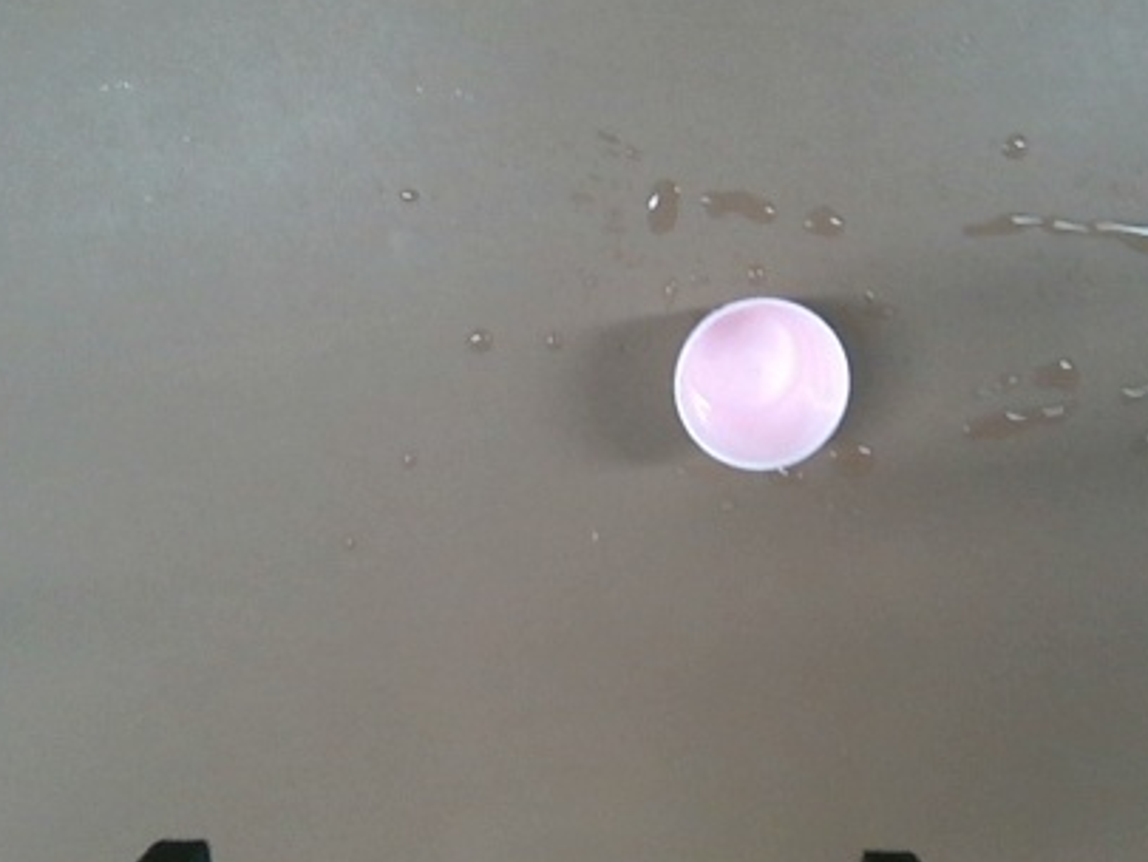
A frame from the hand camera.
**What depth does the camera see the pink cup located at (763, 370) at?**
0.507 m

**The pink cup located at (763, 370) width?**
0.077 m

